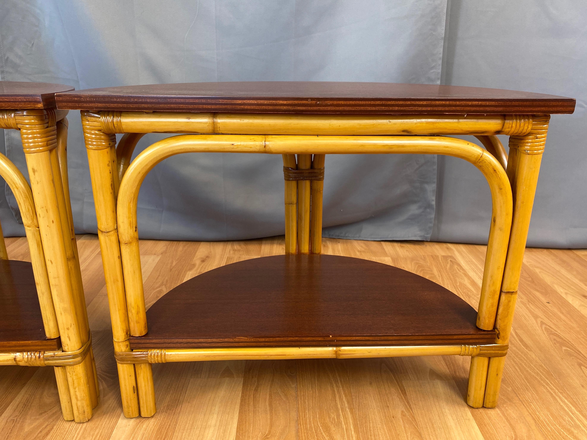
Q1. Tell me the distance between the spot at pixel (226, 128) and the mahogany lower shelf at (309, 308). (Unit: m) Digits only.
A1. 0.346

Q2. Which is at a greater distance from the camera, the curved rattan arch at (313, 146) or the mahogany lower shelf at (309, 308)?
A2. mahogany lower shelf

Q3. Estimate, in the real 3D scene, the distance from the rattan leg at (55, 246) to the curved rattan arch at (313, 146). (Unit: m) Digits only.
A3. 0.396

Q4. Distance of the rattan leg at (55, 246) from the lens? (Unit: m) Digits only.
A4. 1.001

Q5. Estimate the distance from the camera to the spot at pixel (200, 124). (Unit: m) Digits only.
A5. 0.947

